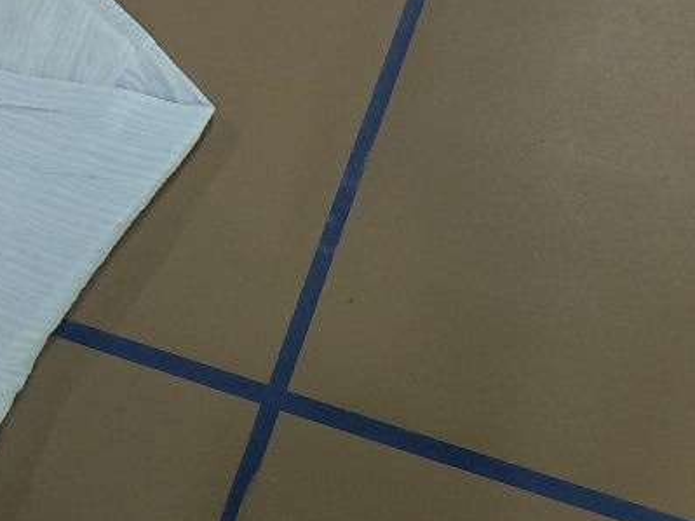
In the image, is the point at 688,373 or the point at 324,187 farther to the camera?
the point at 324,187

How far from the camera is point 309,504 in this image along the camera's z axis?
391 millimetres

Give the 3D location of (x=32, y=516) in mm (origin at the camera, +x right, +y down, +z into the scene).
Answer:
(-151, 123, 405)

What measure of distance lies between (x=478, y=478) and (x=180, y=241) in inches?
7.59

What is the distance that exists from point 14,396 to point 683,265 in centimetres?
33.9

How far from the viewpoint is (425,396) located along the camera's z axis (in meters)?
0.395

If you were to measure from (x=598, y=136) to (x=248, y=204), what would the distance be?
0.187m

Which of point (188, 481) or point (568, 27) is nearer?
point (188, 481)

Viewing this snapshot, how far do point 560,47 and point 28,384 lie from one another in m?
0.326

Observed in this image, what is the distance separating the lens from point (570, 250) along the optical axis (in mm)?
401

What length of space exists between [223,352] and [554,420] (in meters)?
0.167

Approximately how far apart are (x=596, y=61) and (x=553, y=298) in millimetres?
132

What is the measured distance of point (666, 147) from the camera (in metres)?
0.406

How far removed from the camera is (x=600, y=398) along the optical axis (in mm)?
384

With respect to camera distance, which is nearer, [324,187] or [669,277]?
[669,277]

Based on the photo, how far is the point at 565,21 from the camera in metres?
0.427

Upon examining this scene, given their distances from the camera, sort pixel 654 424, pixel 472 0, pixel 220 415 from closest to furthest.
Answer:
pixel 654 424, pixel 220 415, pixel 472 0

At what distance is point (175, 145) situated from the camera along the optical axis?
43.2 centimetres

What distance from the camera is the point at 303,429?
1.307 feet

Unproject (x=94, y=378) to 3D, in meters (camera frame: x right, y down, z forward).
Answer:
(-0.126, 0.059, 0.417)

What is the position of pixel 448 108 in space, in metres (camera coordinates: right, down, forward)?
(0.054, -0.081, 0.425)

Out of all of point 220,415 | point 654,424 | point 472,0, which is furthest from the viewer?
point 472,0

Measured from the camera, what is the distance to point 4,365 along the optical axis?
1.349 ft
